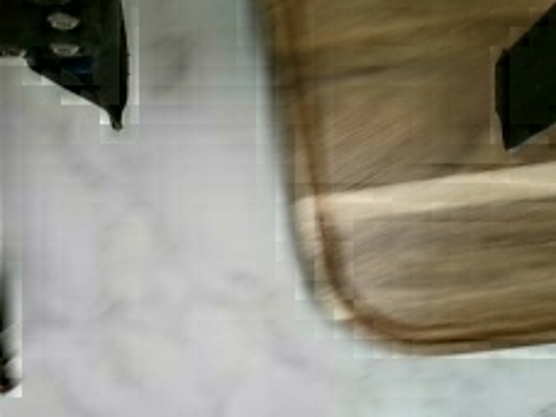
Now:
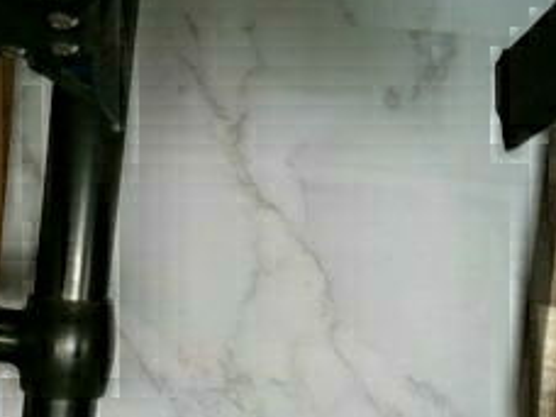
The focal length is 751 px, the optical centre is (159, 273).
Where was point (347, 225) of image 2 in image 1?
[159, 178]
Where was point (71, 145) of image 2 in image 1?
out of view
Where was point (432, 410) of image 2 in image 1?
[250, 290]
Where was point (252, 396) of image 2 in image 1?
[126, 315]
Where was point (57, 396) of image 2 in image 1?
out of view
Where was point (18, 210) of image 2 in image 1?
out of view
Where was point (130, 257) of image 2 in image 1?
[15, 240]
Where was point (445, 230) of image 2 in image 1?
[225, 165]
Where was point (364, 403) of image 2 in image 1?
[204, 298]
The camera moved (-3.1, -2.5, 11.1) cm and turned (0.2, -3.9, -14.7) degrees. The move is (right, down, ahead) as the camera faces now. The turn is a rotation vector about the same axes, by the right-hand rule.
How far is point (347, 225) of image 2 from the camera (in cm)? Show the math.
Same point in image 1: (159, 178)
Lens distortion: small
Corrected for the turn = (159, 178) rotated by (-0.2, 3.9, 14.7) degrees = (234, 190)
Parallax in x = 234 - 347 = -113 px
Pixels from centre = 234 - 159 = 75 px
Depth = (focal length × move right - pixels from centre × move ahead) / parallax = (751 × (-3.1) - 75 × 11.1) / (-113) = (-2328.1 - 832.5) / (-113) = -3160.6 / (-113) = 28.0 cm
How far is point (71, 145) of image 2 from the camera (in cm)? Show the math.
Same point in image 1: out of view, so can't triangulate
Estimated depth ≈ 20.5 cm
